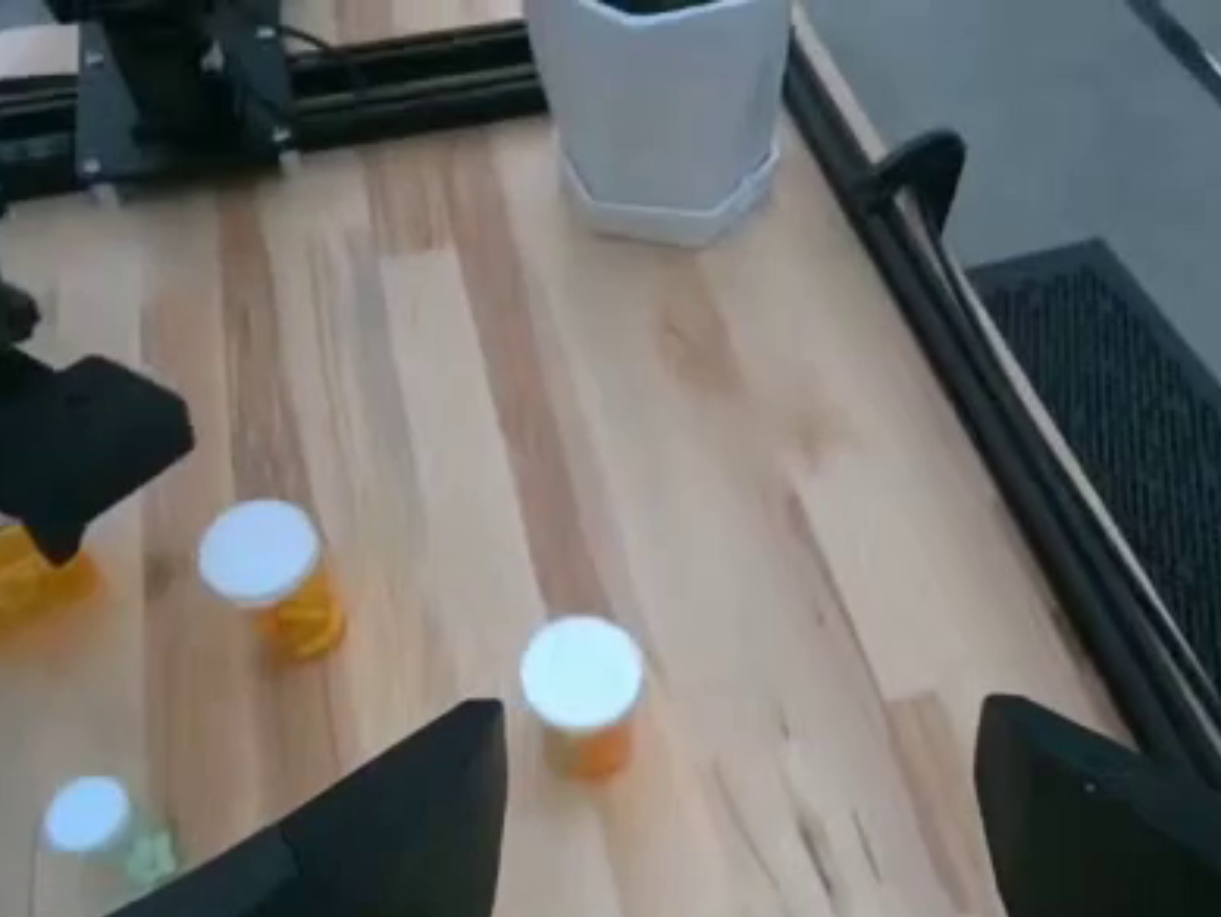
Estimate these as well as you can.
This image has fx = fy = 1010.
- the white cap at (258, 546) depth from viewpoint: 40.0 cm.
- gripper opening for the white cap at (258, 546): 4.7 cm.
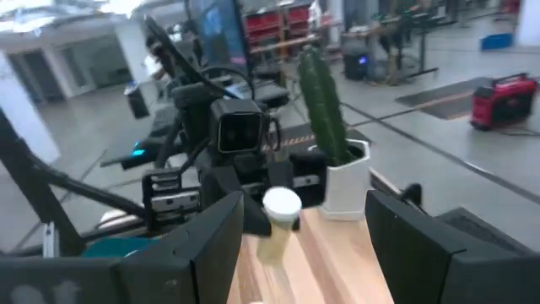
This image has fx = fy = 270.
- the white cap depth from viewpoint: 19.1 cm.
